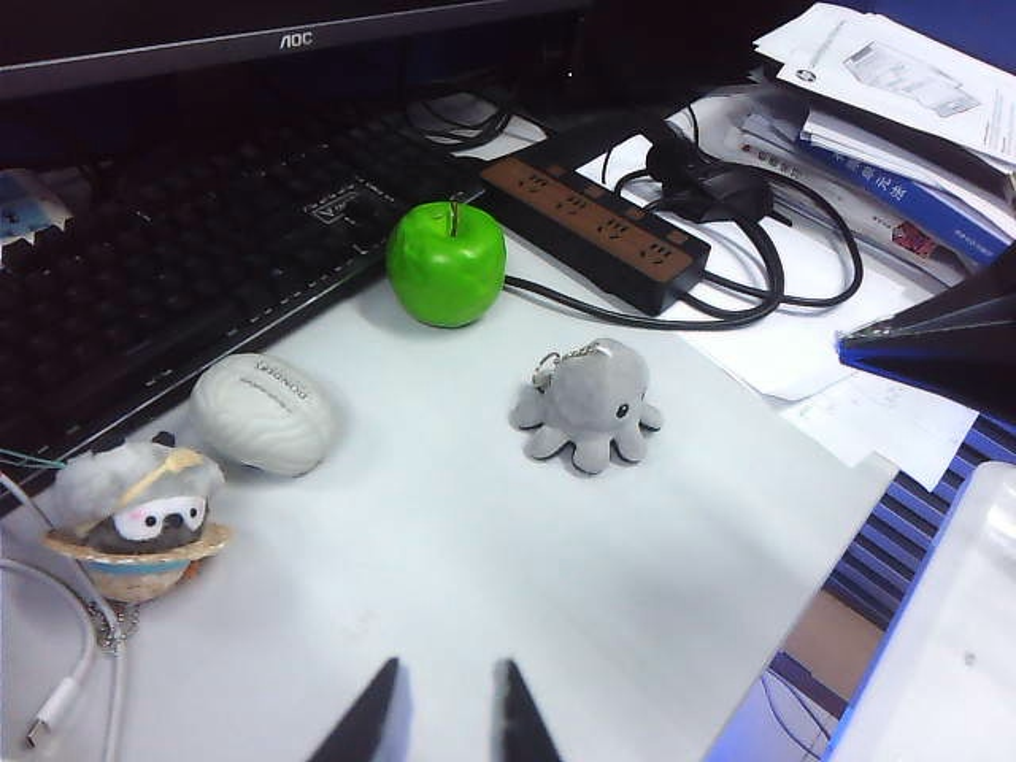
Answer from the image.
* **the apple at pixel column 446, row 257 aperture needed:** 7.6 centimeters.
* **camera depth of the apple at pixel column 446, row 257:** 45.2 centimeters.
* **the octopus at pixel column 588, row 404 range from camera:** 41.2 centimeters.
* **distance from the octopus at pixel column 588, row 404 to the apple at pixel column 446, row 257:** 13.1 centimeters.
